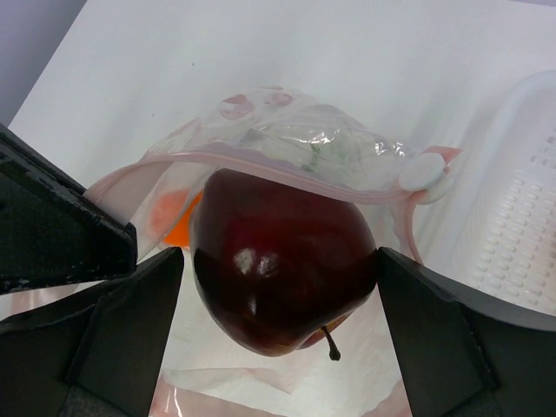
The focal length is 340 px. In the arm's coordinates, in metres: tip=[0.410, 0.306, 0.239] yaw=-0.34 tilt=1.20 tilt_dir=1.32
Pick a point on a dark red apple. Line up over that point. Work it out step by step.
Dark red apple: at (284, 265)
Going straight down, the gripper lands at: (277, 256)
Error right in the image ≈ 0.011 m
Error up in the image ≈ -0.009 m
Image right, in the arm's axes = (cos(yaw), sin(yaw)) = (cos(-0.34), sin(-0.34)) = (0.943, -0.333)
Image up, in the arm's axes = (-sin(yaw), cos(yaw)) = (0.333, 0.943)
Move = error right * image right + error up * image up = 0.011 * (0.943, -0.333) + (-0.009) * (0.333, 0.943) = (0.007, -0.012) m
Target = tip + move = (0.410, 0.306) + (0.007, -0.012) = (0.417, 0.294) m
Length of the move = sqrt(0.007^2 + (-0.012)^2) = 0.014 m
Lined up already (within 0.02 m)? 0.014 < 0.02, so yes
